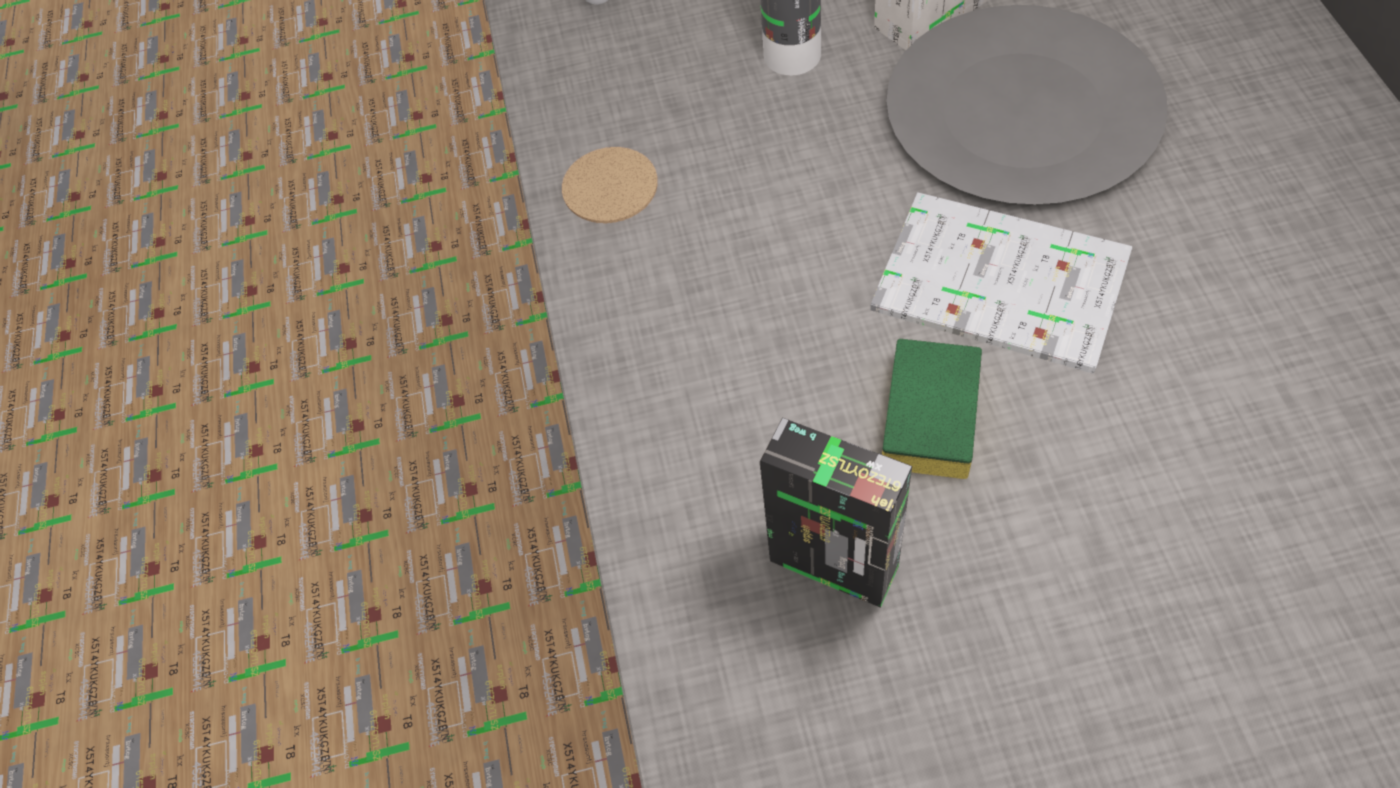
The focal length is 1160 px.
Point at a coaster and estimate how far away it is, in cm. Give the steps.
Position in the image: (609, 185)
Edge pixels: (562, 185), (657, 185)
Span in pixels = 657 - 562 = 95 px
Real span ≈ 9.5 cm
Depth = focal length · real span / span in pixels = 1160 · 9.5 / 95 = 116.0 cm
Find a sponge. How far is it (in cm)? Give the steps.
Position in the image: (933, 407)
Edge pixels: (925, 473), (939, 343)
Span in pixels = √((939 - 925)² + (473 - 343)²) = 131 px
Real span ≈ 11.4 cm
Depth = focal length · real span / span in pixels = 1160 · 11.4 / 131 = 100.9 cm
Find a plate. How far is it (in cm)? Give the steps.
Position in the image: (1027, 104)
Edge pixels: (887, 104), (1166, 104)
Span in pixels = 1166 - 887 = 279 px
Real span ≈ 26.4 cm
Depth = focal length · real span / span in pixels = 1160 · 26.4 / 279 = 109.8 cm
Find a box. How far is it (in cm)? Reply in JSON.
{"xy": [834, 510], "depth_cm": 78.9}
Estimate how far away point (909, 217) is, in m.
1.080
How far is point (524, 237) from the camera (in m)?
2.105
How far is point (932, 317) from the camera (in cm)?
102.0
